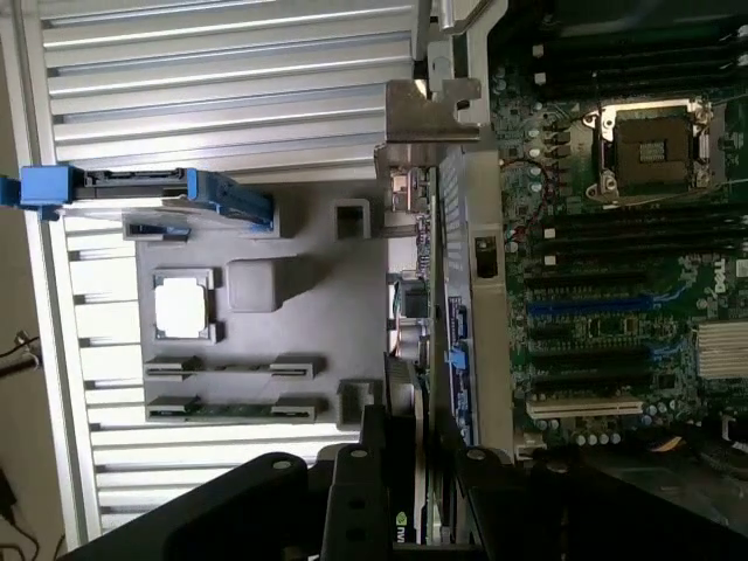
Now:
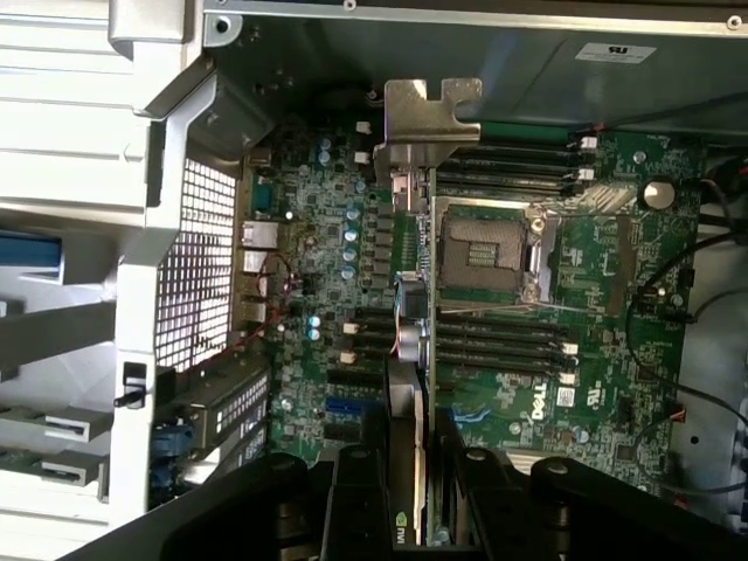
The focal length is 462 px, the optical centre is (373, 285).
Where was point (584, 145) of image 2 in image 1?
[742, 34]
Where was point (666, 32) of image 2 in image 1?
out of view
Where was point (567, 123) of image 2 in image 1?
[718, 18]
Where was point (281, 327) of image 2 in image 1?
hidden
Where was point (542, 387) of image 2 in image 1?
[721, 262]
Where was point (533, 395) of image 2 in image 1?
[714, 271]
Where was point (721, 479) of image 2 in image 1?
out of view
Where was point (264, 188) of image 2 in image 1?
hidden
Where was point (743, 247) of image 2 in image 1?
out of view
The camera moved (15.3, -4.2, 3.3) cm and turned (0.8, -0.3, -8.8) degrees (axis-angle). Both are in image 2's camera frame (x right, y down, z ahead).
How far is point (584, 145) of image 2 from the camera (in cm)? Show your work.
Match in image 1: (742, 34)
Lens distortion: small
With the camera's turn undone = (742, 34) rotated by (-0.8, 0.3, 8.8) degrees = (777, 100)
Shift in x = 777 − 584 = 193 px
Pixels from centre = 777 − 373 = 404 px
Depth = (focal length × move right − pixels from centre × move ahead) ÷ shift = (462 × 15.3 − 404 × 3.3) ÷ 193 = (7068.6 − 1333.2) ÷ 193 = 5735.4 ÷ 193 = 29.7 cm
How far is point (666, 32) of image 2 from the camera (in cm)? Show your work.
Match in image 1: out of view, so can't triangulate
Estimated depth ≈ 16.3 cm
